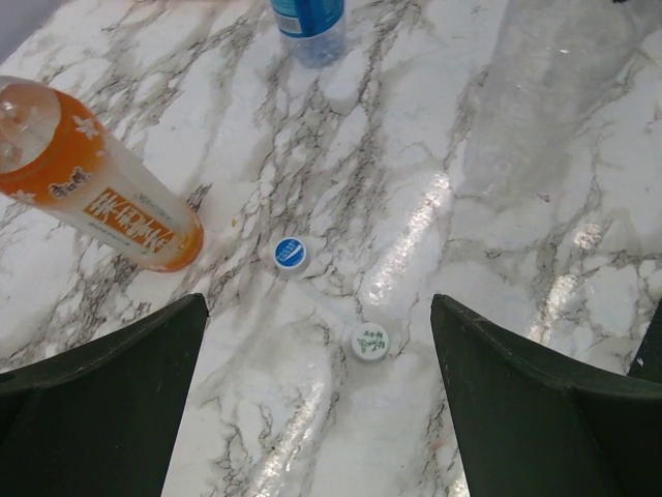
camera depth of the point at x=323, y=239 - 354 millimetres.
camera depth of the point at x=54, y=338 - 353 millimetres.
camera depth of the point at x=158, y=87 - 432 millimetres.
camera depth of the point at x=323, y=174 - 375 millimetres.
